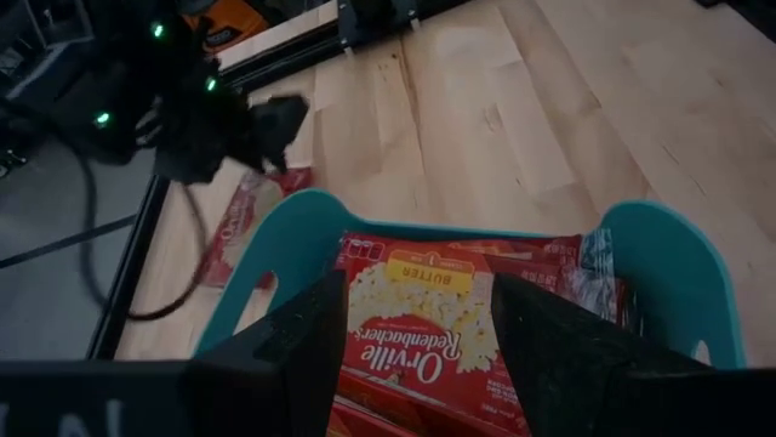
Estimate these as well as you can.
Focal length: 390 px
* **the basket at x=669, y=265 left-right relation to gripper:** right
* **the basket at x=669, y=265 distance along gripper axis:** 3.3 in
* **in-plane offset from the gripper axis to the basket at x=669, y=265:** 5.2 in right, 1.3 in down
